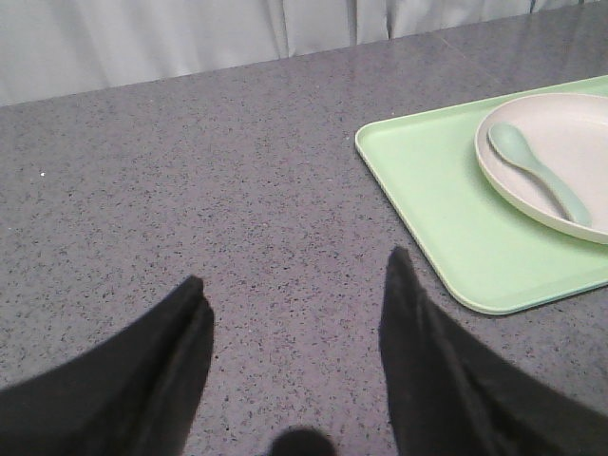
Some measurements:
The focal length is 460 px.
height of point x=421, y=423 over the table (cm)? 21.1 cm
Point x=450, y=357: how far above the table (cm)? 22.8 cm
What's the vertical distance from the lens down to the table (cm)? 30.5 cm
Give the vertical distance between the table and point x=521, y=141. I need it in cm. 1.7 cm
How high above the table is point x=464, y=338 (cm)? 22.5 cm
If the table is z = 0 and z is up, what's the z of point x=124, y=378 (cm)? 23.9 cm
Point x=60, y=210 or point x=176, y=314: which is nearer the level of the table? point x=60, y=210
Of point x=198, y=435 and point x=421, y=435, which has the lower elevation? point x=198, y=435
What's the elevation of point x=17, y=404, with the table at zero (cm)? 24.4 cm
